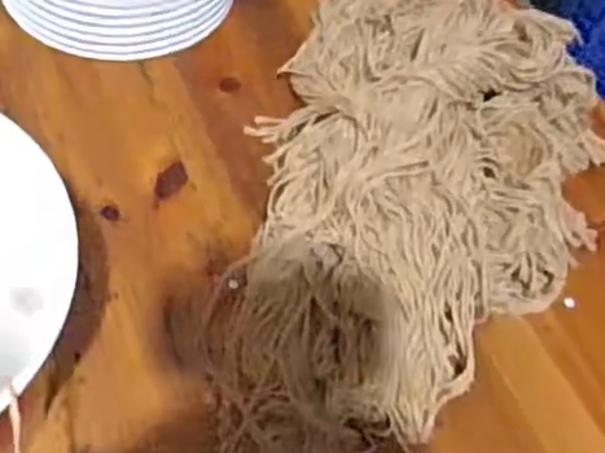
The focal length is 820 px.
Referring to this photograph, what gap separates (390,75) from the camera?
1.594 ft

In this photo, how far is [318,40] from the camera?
1.725 feet

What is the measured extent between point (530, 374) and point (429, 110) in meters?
0.151

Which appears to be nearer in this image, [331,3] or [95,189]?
[95,189]

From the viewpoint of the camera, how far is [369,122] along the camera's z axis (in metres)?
0.474

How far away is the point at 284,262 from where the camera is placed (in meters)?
0.429

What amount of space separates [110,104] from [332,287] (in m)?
0.191

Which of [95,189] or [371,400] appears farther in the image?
[95,189]

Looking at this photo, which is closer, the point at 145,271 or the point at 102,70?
the point at 145,271

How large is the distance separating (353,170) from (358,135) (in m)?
0.024

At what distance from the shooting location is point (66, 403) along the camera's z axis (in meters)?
0.400

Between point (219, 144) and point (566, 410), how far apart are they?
0.788ft

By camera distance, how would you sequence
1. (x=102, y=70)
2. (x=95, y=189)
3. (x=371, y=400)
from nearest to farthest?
(x=371, y=400), (x=95, y=189), (x=102, y=70)

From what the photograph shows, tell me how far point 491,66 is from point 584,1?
977 mm

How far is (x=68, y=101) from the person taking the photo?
501mm

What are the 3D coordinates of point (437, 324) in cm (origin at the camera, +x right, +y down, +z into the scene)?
(6.9, 5.1, 44.6)

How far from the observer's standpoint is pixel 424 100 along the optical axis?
1.566 feet

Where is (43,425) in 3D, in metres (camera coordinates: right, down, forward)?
(-0.127, 0.098, 0.391)

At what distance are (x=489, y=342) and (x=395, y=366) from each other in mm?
63

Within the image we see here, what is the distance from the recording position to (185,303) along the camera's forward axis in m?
0.443

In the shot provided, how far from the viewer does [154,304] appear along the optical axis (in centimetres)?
44.0

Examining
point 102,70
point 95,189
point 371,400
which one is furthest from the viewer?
point 102,70

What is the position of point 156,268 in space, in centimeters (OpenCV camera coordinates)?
(-8.2, 2.4, 45.3)
